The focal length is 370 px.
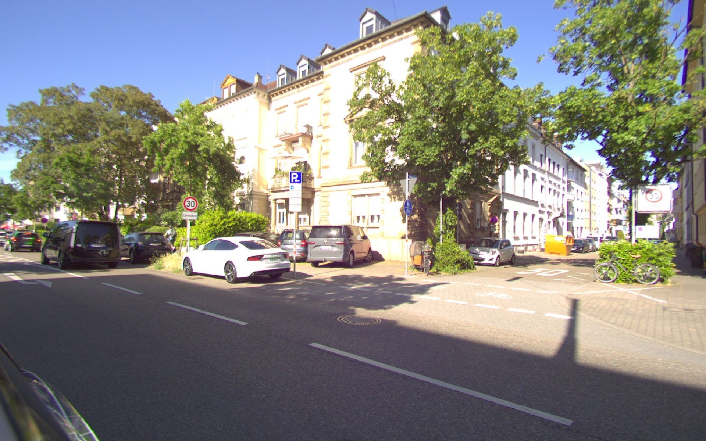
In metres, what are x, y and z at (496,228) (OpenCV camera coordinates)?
(10.80, 0.62, 26.53)

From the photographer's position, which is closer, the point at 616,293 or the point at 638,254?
the point at 616,293

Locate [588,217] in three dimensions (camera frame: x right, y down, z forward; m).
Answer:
(40.65, -0.33, 61.96)

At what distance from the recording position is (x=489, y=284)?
1240 centimetres

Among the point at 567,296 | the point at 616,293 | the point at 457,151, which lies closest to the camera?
the point at 567,296

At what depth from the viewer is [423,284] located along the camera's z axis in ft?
39.7

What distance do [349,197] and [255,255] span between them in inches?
492

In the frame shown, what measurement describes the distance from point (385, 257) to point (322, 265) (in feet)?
15.5

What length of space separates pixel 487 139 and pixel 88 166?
2602 cm

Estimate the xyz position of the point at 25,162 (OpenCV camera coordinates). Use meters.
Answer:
(-25.47, -4.40, 29.05)

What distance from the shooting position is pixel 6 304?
7731 millimetres

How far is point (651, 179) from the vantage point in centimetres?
1272

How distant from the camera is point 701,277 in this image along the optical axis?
1603 cm

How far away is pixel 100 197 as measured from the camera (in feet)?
86.5

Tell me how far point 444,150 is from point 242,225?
14097mm

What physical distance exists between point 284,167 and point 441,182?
1809 centimetres

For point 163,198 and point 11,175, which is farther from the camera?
point 163,198

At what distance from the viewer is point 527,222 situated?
3530cm

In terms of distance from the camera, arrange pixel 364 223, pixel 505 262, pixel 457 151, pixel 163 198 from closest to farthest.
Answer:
1. pixel 457 151
2. pixel 505 262
3. pixel 364 223
4. pixel 163 198

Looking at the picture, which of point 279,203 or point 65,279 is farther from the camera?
point 279,203

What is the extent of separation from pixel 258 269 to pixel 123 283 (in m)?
4.28

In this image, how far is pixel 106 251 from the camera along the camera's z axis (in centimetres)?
1440

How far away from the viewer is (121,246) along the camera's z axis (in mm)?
14866
